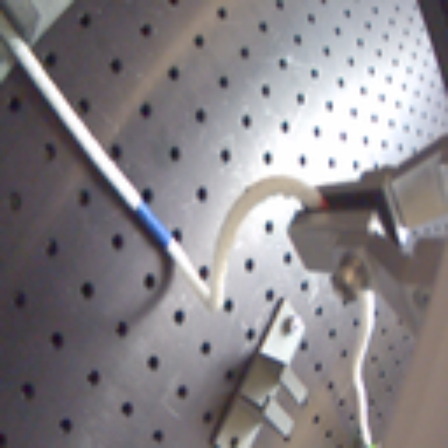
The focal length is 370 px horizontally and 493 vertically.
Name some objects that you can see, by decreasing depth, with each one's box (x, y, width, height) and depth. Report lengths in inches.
silver metal bracket: [214, 301, 94, 147], 8.6 in
white rod: [168, 238, 46, 70], 7.8 in
white rod: [0, 14, 140, 196], 5.6 in

